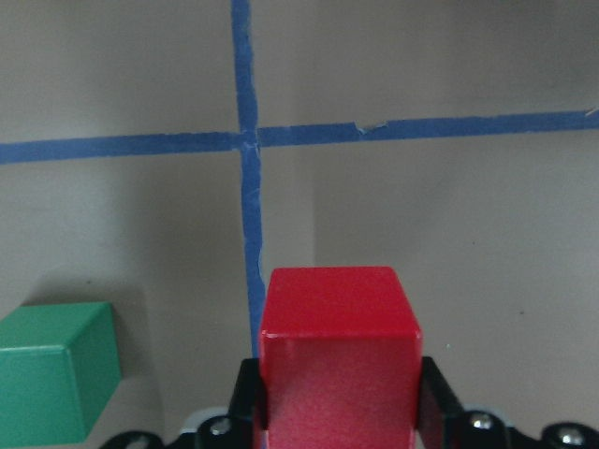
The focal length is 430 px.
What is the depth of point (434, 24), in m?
0.213
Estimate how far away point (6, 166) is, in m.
0.214
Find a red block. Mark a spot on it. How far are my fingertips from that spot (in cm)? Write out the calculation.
Where the fingertips would meet: pixel (335, 381), depth: about 16.0 cm
Red block: pixel (342, 340), depth: about 13.1 cm
Forward = object depth - fingertip depth = 13.1 - 16.0 = -2.9 cm
Right of the fingertips: about 0.0 cm
Down from the fingertips: about -2.3 cm
Straight-line distance = sqrt(forward^2 + right^2 + down^2) = sqrt((-2.9)^2 + 0.0^2 + (-2.3)^2) = 3.7 cm
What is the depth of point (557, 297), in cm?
25.3
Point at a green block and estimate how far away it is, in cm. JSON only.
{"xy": [59, 355], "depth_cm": 18.6}
